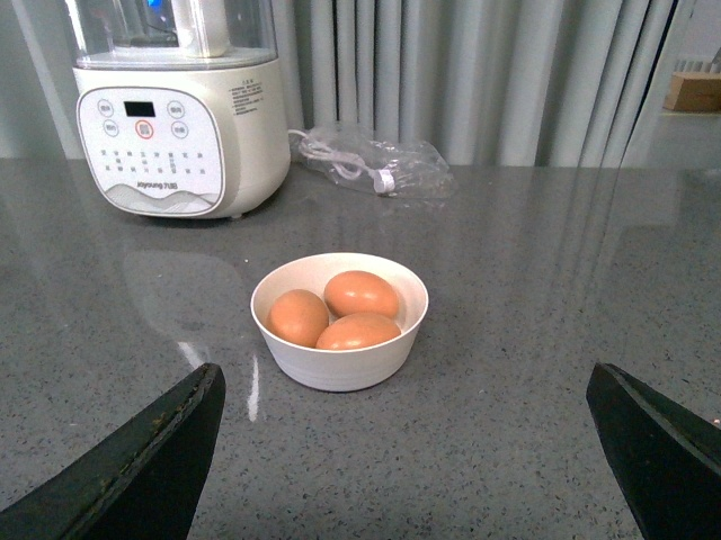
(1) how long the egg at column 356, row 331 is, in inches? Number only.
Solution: 2.0
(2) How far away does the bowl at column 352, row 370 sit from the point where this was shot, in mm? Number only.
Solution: 269
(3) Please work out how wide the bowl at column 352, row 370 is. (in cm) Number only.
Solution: 10.9
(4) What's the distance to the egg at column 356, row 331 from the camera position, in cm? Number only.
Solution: 27.5
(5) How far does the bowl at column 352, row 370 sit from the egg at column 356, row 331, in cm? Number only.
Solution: 2.4
